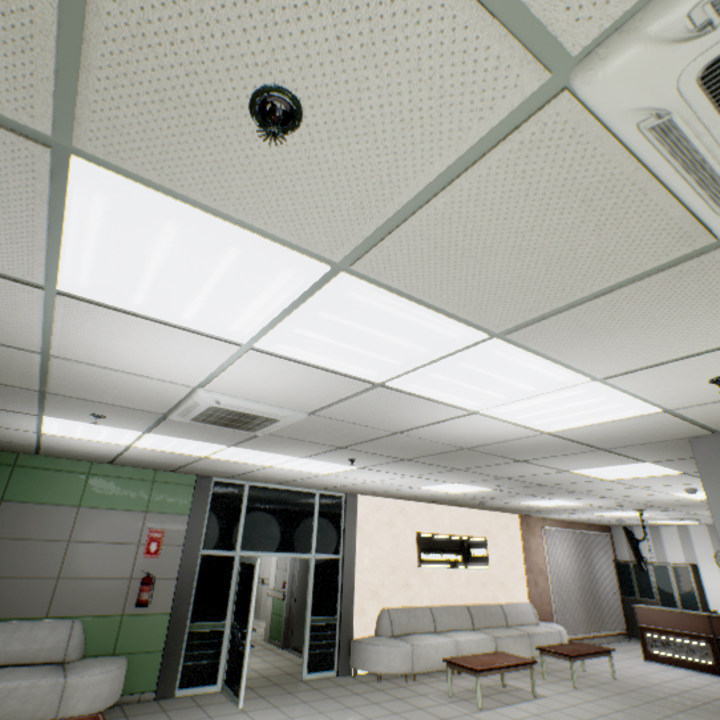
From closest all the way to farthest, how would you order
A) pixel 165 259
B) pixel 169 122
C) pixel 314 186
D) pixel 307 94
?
pixel 307 94 < pixel 169 122 < pixel 314 186 < pixel 165 259

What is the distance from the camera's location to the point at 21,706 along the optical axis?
16.6 ft

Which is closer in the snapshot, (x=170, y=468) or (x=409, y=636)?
(x=170, y=468)

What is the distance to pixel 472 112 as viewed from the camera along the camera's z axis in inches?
43.3

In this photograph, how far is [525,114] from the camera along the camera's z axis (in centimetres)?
112

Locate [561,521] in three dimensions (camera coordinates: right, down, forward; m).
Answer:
(6.35, 5.09, 13.87)

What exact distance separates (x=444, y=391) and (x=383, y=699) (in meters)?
6.67

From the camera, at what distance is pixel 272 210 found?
1454mm

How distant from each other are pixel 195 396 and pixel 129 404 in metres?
0.85

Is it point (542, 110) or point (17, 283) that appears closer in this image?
point (542, 110)

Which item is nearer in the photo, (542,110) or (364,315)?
(542,110)

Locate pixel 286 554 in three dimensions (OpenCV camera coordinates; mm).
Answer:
(-1455, 3780, 8400)

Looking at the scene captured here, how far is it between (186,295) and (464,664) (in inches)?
316

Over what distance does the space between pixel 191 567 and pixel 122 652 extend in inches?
55.2

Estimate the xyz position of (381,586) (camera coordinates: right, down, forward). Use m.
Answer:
(0.45, 4.87, 9.38)

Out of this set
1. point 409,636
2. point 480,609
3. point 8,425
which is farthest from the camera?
point 480,609

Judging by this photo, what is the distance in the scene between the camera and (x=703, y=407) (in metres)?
3.23

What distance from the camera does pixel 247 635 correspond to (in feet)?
22.1

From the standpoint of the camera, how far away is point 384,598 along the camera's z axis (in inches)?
368

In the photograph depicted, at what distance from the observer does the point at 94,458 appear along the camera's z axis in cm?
661

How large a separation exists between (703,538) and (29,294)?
17405 millimetres

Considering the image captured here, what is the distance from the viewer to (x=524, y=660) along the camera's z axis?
786 centimetres

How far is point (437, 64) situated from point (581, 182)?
2.00ft
